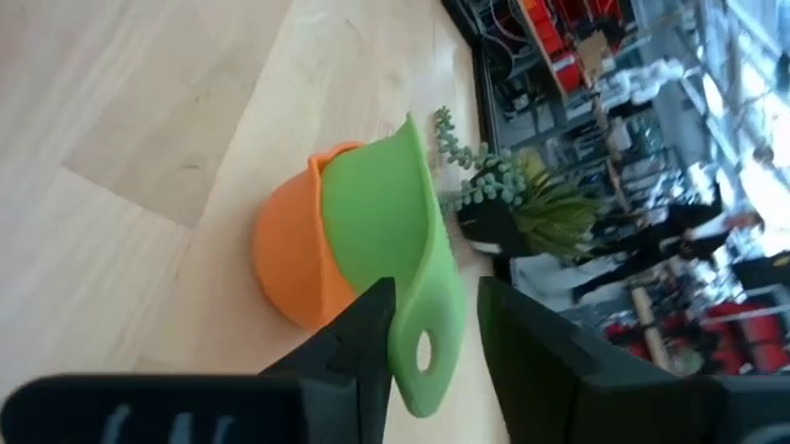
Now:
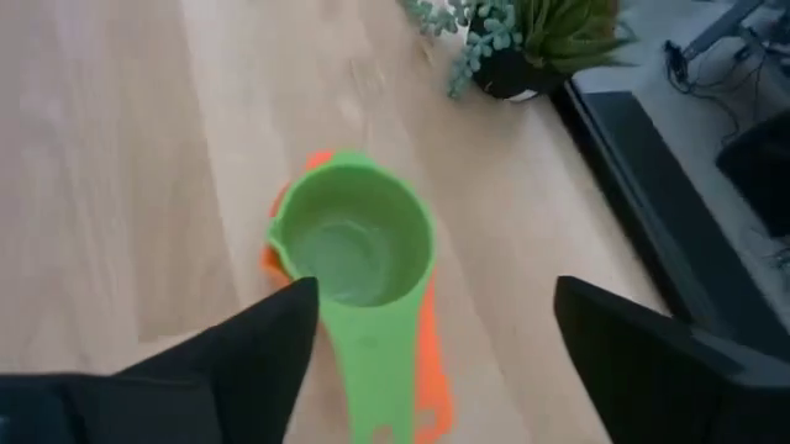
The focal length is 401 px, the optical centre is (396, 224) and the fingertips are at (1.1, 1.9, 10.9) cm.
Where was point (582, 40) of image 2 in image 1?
[564, 230]
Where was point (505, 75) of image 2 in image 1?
[487, 222]
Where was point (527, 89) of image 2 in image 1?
[497, 244]
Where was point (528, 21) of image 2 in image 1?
[532, 195]
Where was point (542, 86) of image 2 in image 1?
[507, 250]
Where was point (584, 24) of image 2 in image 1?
[569, 222]
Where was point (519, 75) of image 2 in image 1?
[498, 229]
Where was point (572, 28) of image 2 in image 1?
[558, 219]
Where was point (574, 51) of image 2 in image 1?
[553, 235]
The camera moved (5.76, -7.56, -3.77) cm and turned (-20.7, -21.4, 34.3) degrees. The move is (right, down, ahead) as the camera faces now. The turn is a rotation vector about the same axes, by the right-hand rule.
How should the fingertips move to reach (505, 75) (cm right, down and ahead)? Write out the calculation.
In image 1: (487, 222)
Lens distortion: small
Corrected for the turn = (487, 222) rotated by (20.7, 21.4, -34.3) degrees = (606, -58)
Parallax in y = -58 − 75 = -133 px
Pixels from centre = -58 − 224 = -282 px
Depth = (focal length × move down − pixels from centre × move ahead) ÷ parallax = (401 × (-7.56) − (-282) × (-3.77)) ÷ (-133) = (-3031.56 − 1063.14) ÷ (-133) = -4094.7 ÷ (-133) = 30.8 cm
Right of the camera = (x − centre x) × depth ÷ focal length = (505 − 396) × 30.8 ÷ 401 = 8.4 cm
Down from the camera = (y − centre y) × depth ÷ focal length = (75 − 224) × 30.8 ÷ 401 = -11.4 cm
From the fingertips = (right, down, depth) − fingertips = (8.4, -11.4, 30.8) − (1.1, 1.9, 10.9) = (7.3, -13.3, 19.9) cm
Is that point where the fingertips would close? no
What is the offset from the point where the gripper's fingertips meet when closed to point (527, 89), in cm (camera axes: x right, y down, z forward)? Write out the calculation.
In image 1: (497, 244)
Lens distortion: small
Corrected for the turn = (497, 244) rotated by (20.7, 21.4, -34.3) degrees = (632, -42)
Parallax in y = -42 − 89 = -131 px
Pixels from centre = -42 − 224 = -266 px
Depth = (focal length × move down − pixels from centre × move ahead) ÷ parallax = (401 × (-7.56) − (-266) × (-3.77)) ÷ (-131) = (-3031.56 − 1002.82) ÷ (-131) = -4034.38 ÷ (-131) = 30.8 cm
Right of the camera ≈ 10.2 cm
Down from the camera ≈ -10.5 cm
From the fingertips = (right, down, depth) − fingertips = (10.2, -10.5, 30.8) − (1.1, 1.9, 10.9) = (9.1, -12.4, 19.9) cm
Is that point where the fingertips would close? no
